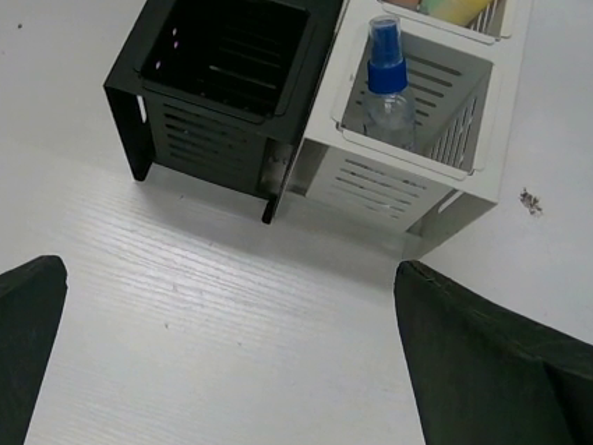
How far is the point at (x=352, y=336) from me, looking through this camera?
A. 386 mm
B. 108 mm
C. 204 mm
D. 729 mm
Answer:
A
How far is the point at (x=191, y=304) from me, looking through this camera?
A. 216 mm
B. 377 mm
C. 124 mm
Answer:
B
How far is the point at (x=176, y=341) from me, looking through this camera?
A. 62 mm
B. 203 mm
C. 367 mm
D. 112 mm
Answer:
C
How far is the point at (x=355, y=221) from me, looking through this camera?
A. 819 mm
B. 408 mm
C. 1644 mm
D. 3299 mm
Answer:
B
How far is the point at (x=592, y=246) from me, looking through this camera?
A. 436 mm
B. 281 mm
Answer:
A
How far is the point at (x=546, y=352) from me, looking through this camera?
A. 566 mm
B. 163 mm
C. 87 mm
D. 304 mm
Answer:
C
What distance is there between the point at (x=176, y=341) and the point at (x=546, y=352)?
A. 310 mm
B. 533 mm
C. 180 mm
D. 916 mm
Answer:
A
